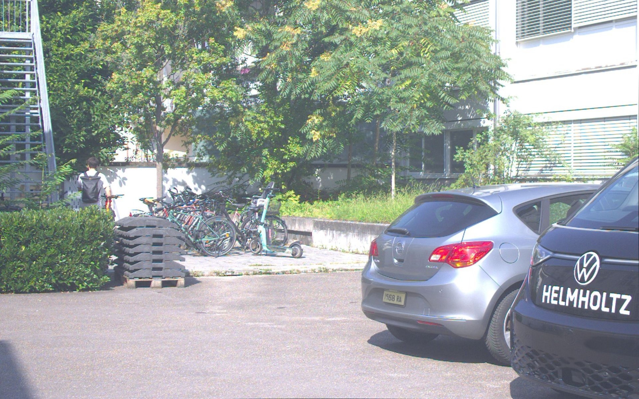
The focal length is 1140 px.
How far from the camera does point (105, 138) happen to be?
2819 cm

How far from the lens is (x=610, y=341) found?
21.8 feet

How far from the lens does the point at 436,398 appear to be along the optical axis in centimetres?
804

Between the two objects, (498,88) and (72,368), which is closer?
(72,368)

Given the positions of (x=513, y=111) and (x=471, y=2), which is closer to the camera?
(x=513, y=111)

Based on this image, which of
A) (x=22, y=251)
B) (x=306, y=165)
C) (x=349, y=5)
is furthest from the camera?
(x=306, y=165)

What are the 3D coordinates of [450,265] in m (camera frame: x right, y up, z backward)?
(1.07, -0.56, -9.17)

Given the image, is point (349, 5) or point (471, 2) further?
point (471, 2)

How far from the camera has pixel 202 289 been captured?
1596cm

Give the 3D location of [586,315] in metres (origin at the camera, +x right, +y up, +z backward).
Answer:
(1.65, -0.73, -6.99)

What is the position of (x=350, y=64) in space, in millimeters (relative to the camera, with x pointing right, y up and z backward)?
(648, 2581, -22485)

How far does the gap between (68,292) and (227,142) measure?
36.7ft

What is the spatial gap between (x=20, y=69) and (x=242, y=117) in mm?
5763

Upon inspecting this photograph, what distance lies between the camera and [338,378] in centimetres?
885

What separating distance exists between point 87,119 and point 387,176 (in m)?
7.45

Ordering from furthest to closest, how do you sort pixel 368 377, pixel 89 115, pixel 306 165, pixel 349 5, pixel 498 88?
1. pixel 89 115
2. pixel 306 165
3. pixel 349 5
4. pixel 498 88
5. pixel 368 377

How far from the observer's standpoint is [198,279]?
17462 mm

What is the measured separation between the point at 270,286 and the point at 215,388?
8112mm

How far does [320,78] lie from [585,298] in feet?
55.8

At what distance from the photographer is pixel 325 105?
2766 cm

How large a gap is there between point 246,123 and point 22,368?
16.8 m

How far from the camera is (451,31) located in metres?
25.2

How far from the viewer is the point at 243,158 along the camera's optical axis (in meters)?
28.1
